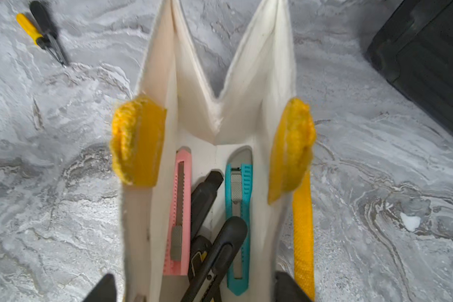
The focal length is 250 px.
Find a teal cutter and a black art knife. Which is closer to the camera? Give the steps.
Teal cutter: at (245, 189), depth ≈ 30.7 cm
Black art knife: at (219, 259), depth ≈ 27.2 cm
Depths: 27.2 < 30.7
Closer to the camera: black art knife
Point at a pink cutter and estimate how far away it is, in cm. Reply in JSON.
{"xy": [180, 213], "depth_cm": 28.6}
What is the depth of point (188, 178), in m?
0.308
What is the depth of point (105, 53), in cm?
39.9
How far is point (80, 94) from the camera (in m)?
0.383
